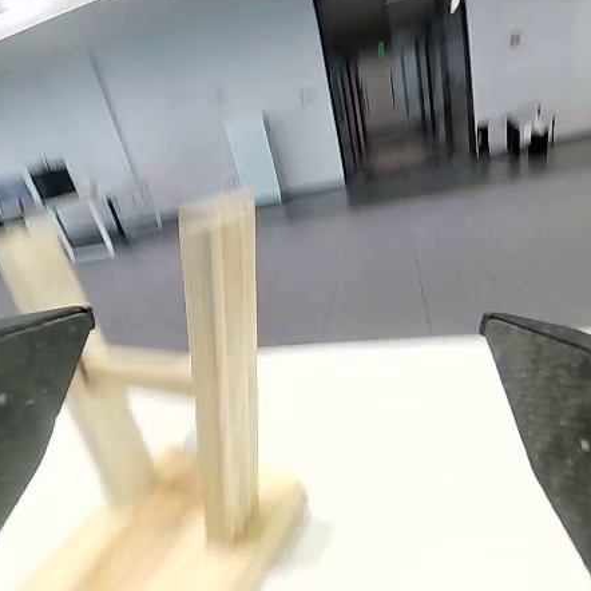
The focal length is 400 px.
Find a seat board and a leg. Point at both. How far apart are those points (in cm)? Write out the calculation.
Seat board: pixel (166, 543), depth ≈ 29.0 cm
Leg: pixel (222, 365), depth ≈ 21.3 cm
Difference in the image plane ≈ 15.0 cm
Depth difference = 29.0 − 21.3 = 7.7 cm
Total distance = √(difference in the image plane² + depth difference²) = √(15.0² + 7.7²) = 16.9 cm
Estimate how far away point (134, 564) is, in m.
0.279
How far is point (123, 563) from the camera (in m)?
0.282
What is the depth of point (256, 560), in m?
0.256
